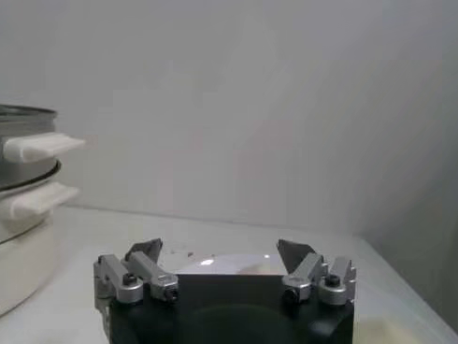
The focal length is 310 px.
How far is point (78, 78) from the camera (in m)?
0.611
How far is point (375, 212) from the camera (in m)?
0.607
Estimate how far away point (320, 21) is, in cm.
53.3
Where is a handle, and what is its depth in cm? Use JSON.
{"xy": [31, 149], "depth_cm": 29.6}
